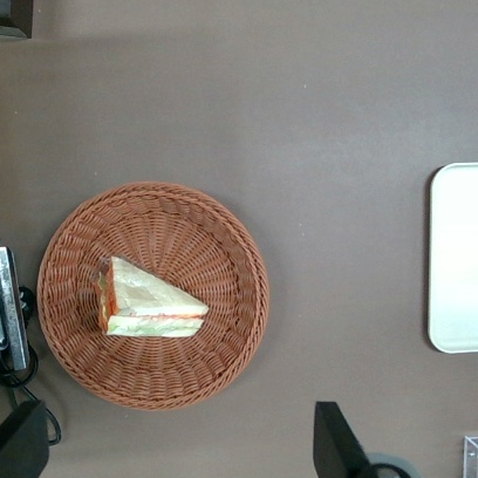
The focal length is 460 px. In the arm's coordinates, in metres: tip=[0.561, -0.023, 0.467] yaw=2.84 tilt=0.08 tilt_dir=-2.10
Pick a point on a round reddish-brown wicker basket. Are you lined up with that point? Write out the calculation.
Round reddish-brown wicker basket: pixel (227, 268)
Going straight down, the gripper lands at: (202, 272)
Error right in the picture ≈ 0.034 m
Error up in the picture ≈ 0.005 m
Picture right, in the arm's axes = (cos(yaw), sin(yaw)) = (cos(2.84), sin(2.84)) = (-0.955, 0.297)
Picture up, in the arm's axes = (-sin(yaw), cos(yaw)) = (-0.297, -0.955)
Move = error right × picture right + error up × picture up = 0.034 × (-0.955, 0.297) + 0.005 × (-0.297, -0.955) = (-0.034, 0.005) m
New position = tip + move = (0.561, -0.023) + (-0.034, 0.005) = (0.527, -0.018) m
Length of the move = √((-0.034)² + 0.005²) = 0.034 m
Lined up (within 0.02 m)? 0.034 ≥ 0.02, so no
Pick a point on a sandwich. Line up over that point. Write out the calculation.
Sandwich: pixel (148, 300)
Going straight down, the gripper lands at: (202, 272)
Error right in the picture ≈ -0.062 m
Error up in the picture ≈ -0.022 m
Picture right, in the arm's axes = (cos(yaw), sin(yaw)) = (cos(2.84), sin(2.84)) = (-0.955, 0.297)
Picture up, in the arm's axes = (-sin(yaw), cos(yaw)) = (-0.297, -0.955)
Move = error right × picture right + error up × picture up = -0.062 × (-0.955, 0.297) + (-0.022) × (-0.297, -0.955) = (0.066, 0.003) m
New position = tip + move = (0.561, -0.023) + (0.066, 0.003) = (0.627, -0.020) m
Length of the move = √(0.066² + 0.003²) = 0.066 m
Lined up already (within 0.02 m)? 0.066 ≥ 0.02, so no
